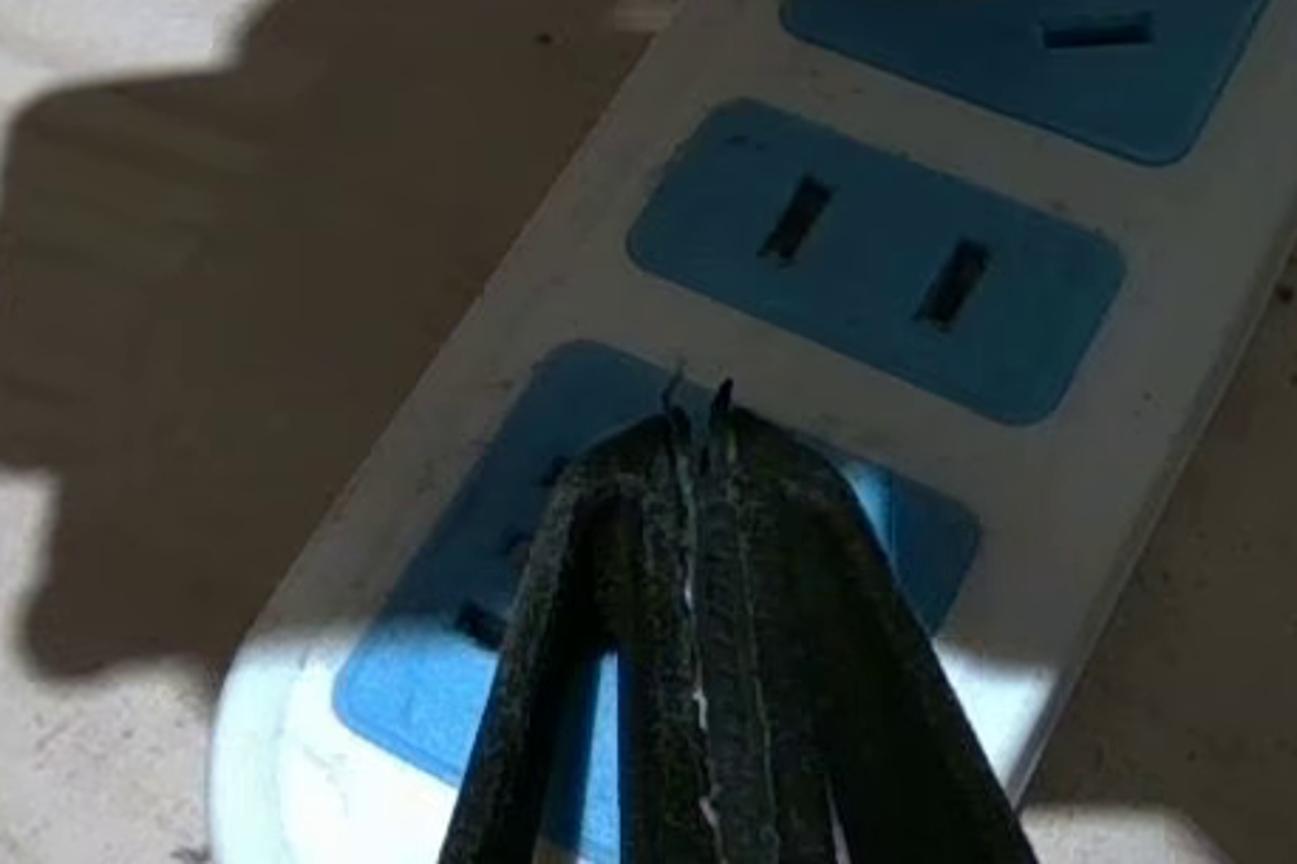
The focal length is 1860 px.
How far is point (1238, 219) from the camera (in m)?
0.149
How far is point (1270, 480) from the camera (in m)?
0.167
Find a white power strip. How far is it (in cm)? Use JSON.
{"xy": [335, 811], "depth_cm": 13.2}
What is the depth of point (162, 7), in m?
0.210
